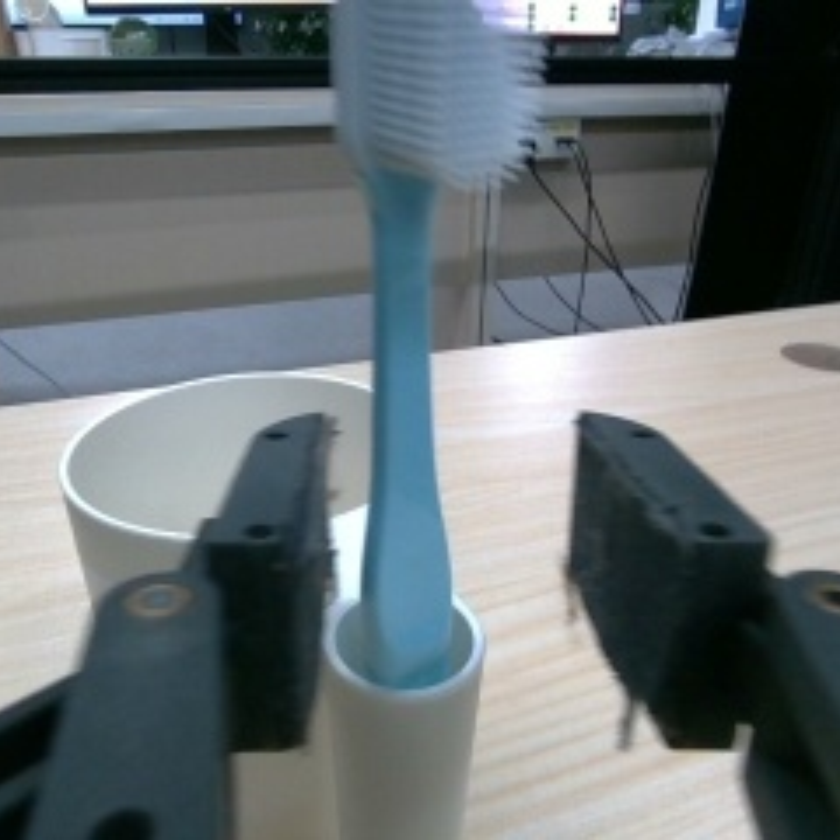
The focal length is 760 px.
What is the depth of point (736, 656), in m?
0.07
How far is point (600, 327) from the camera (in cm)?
178.4
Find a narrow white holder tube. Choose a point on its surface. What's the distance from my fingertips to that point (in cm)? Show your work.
Where the fingertips would meet: pixel (457, 470), depth ≈ 11.4 cm
Narrow white holder tube: pixel (400, 726), depth ≈ 10.1 cm
Forward = object depth - fingertip depth = 10.1 - 11.4 = -1.3 cm
Right of the fingertips ≈ -0.8 cm
Down from the fingertips ≈ 3.3 cm
Total distance = √(forward² + right² + down²) = √((-1.3)² + (-0.8)² + 3.3²) = 3.6 cm
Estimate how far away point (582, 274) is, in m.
1.72
